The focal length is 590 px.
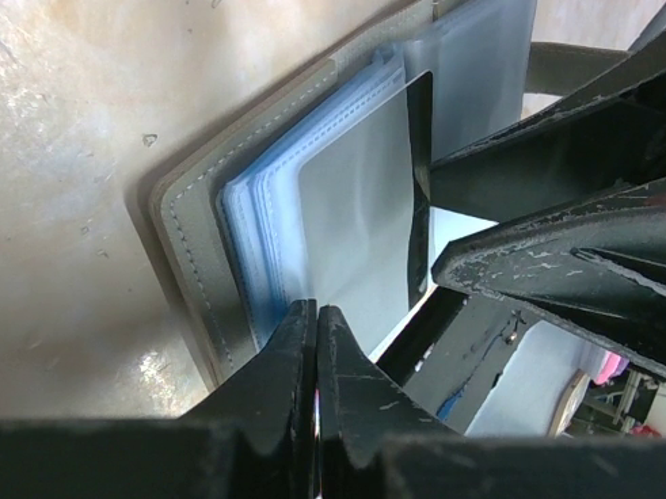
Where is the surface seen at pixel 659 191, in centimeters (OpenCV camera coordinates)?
(7.9, -1.4, 14.3)

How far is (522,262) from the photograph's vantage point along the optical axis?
0.155m

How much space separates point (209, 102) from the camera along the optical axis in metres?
0.114

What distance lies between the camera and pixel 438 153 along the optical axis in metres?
0.180

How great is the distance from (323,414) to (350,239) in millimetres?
78

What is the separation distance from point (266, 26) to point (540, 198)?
111 millimetres

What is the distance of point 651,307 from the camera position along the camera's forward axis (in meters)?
0.170

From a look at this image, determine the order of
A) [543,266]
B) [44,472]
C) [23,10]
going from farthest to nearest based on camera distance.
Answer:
[543,266], [23,10], [44,472]

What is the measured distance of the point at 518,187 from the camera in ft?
0.610

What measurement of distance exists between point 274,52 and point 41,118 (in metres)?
0.054

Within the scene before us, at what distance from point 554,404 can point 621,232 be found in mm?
608

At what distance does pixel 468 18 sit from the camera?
0.165 meters

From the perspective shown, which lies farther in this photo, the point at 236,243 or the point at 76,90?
the point at 236,243

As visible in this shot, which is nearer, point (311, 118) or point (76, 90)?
point (76, 90)

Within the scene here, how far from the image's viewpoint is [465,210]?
19.0cm

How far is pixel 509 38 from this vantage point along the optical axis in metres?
0.188

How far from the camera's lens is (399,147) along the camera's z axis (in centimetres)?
15.8

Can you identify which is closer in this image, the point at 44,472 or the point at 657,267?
the point at 44,472

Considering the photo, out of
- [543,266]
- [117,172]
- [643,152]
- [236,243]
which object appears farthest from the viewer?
[643,152]

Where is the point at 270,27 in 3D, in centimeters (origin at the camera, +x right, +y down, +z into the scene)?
(-1.3, -4.6, 12.1)

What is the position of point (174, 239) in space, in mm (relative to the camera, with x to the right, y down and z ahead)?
(-31, -2, 113)

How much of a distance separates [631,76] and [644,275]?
0.193ft

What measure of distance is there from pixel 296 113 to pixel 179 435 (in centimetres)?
10.6
